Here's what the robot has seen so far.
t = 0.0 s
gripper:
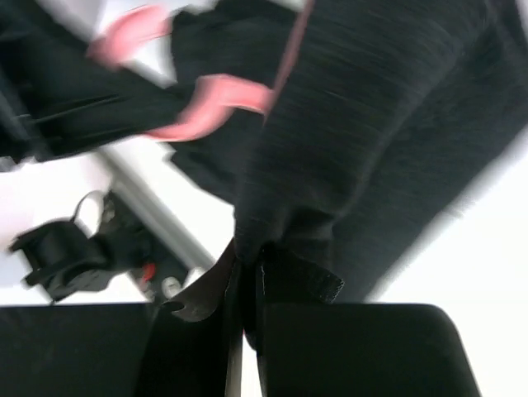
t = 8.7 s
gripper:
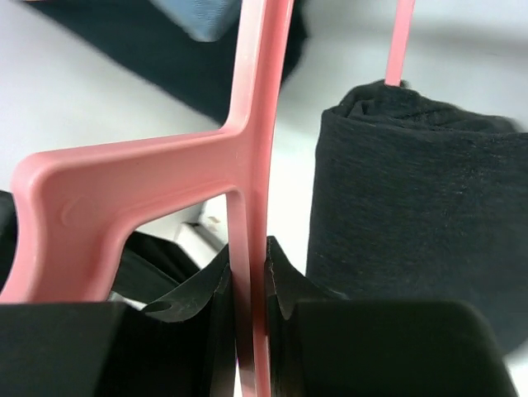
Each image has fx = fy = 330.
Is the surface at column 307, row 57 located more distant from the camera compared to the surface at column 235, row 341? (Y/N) Y.
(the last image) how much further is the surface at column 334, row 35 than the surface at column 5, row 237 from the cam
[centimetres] That's about 38.9 cm.
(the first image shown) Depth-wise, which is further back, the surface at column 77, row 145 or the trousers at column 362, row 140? Farther: the surface at column 77, row 145
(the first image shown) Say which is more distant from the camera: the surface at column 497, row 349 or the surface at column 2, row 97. The surface at column 497, row 349 is the more distant one.
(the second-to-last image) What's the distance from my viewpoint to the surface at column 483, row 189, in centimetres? Maybe 23.0 cm.
